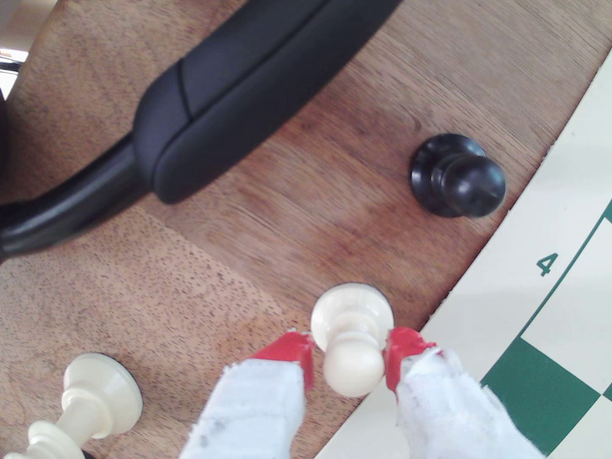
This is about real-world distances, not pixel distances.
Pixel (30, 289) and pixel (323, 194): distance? 3.4 inches
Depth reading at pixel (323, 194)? 4.5 inches
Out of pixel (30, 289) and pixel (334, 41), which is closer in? Pixel (334, 41)
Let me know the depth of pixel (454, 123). 4.3 inches
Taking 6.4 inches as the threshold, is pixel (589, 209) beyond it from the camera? Nope
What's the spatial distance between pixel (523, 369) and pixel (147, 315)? 3.8 inches
